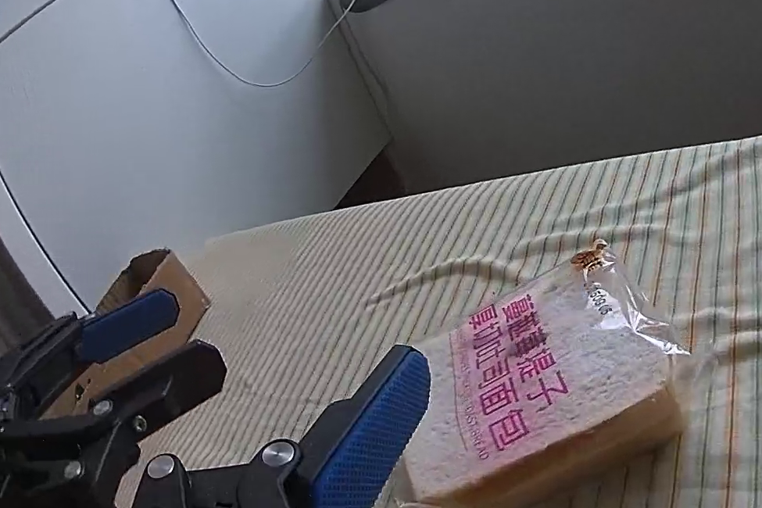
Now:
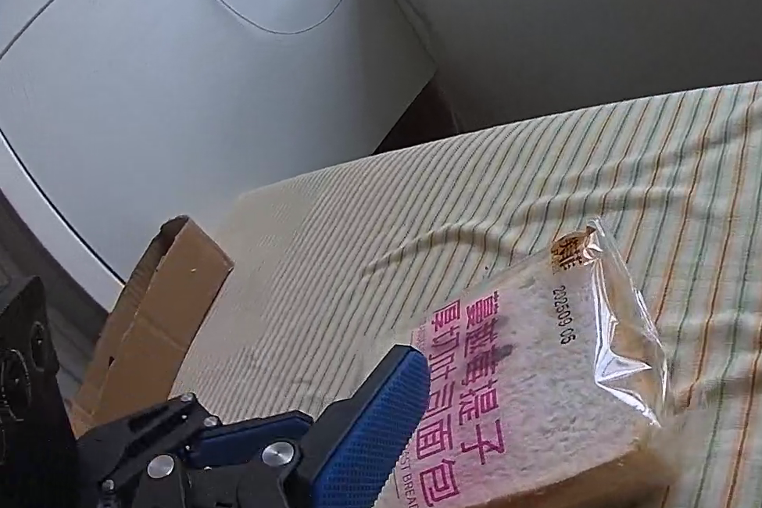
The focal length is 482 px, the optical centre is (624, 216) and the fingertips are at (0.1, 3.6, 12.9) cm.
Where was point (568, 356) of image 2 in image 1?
[596, 335]
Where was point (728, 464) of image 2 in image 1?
[724, 413]
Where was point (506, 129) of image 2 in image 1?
[493, 183]
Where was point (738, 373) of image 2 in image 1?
[722, 350]
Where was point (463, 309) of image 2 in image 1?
[498, 310]
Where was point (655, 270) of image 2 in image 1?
[644, 284]
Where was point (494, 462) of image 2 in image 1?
[547, 416]
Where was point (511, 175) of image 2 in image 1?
[506, 218]
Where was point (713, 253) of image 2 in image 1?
[690, 269]
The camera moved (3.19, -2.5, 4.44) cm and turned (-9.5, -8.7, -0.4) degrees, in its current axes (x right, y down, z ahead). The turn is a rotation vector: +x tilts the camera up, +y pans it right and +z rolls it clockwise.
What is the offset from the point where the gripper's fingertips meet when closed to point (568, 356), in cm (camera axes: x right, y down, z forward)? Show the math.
Same point in image 1: (596, 335)
Lens distortion: small
Corrected for the turn = (596, 335) rotated by (9.5, 8.7, 0.4) degrees = (669, 253)
Disparity in y = 253 - 356 = -103 px
Pixels from centre = 253 - 216 = 37 px
Depth = (focal length * move down - pixels from centre * move ahead) / disparity = (482 * (-2.5) - 37 * 4.44) / (-103) = (-1205 - 164.28) / (-103) = -1369.28 / (-103) = 13.3 cm
Right of the camera ≈ -1.6 cm
Down from the camera ≈ 4.0 cm
Offset = (right, down, depth) - fingertips = (-1.6, 4.0, 13.3) - (0.1, 3.6, 12.9) = (-1.7, 0.4, 0.4) cm
Between the fingers? yes
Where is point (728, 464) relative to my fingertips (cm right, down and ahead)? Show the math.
Same point in image 1: (724, 413)
Lens distortion: too large to triangulate
Depth ≈ 12.0 cm
Right of the camera ≈ 2.9 cm
Down from the camera ≈ 7.0 cm
Offset = (right, down, depth) - fingertips = (2.9, 7.0, 12.0) - (0.1, 3.6, 12.9) = (2.8, 3.4, -0.9) cm
Between the fingers? no
